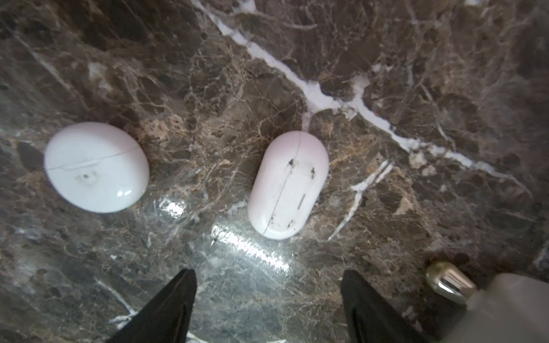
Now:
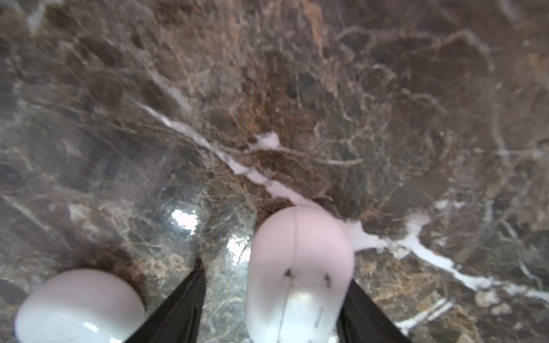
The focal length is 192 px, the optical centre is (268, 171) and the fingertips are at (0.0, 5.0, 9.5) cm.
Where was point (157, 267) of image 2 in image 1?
[160, 128]
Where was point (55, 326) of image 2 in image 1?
[80, 151]
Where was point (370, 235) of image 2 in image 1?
[326, 96]
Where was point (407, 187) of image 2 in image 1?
[350, 51]
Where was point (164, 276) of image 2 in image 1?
[166, 138]
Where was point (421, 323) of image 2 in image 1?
[371, 186]
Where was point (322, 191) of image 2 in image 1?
[289, 53]
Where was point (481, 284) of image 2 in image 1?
[412, 146]
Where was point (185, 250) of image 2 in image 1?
[184, 110]
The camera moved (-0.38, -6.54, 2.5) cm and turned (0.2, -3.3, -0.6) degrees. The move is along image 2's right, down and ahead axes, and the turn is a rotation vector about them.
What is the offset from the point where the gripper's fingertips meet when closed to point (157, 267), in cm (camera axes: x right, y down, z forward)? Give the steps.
In image 1: (160, 128)
Lens distortion: small
With the camera's turn undone = (160, 128) rotated by (-0.2, 3.3, 0.6) degrees = (175, 129)
Parallax in y = 129 - 267 = -138 px
Pixels from centre = 129 - 171 = -42 px
Depth = (focal length * move down - pixels from centre * move ahead) / parallax = (192 * (-6.54) - (-42) * 2.5) / (-138) = (-1255.68 - (-105)) / (-138) = -1150.68 / (-138) = 8.3 cm
Right of the camera ≈ -4.8 cm
Down from the camera ≈ 3.9 cm
Offset = (right, down, depth) - fingertips = (-4.8, 3.9, 8.3) - (0.0, 5.0, 9.5) = (-4.8, -1.1, -1.2) cm
Between the fingers? maybe
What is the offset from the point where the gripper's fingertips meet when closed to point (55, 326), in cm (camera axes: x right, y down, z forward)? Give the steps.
In image 1: (80, 151)
Lens distortion: small
With the camera's turn undone = (80, 151) rotated by (-0.2, 3.3, 0.6) degrees = (101, 151)
Parallax in y = 151 - 326 = -175 px
Pixels from centre = 151 - 171 = -20 px
Depth = (focal length * move down - pixels from centre * move ahead) / parallax = (192 * (-6.54) - (-20) * 2.5) / (-175) = (-1255.68 - (-50)) / (-175) = -1205.68 / (-175) = 6.9 cm
Right of the camera ≈ -7.7 cm
Down from the camera ≈ 5.3 cm
Offset = (right, down, depth) - fingertips = (-7.7, 5.3, 6.9) - (0.0, 5.0, 9.5) = (-7.7, 0.3, -2.6) cm
Between the fingers? no
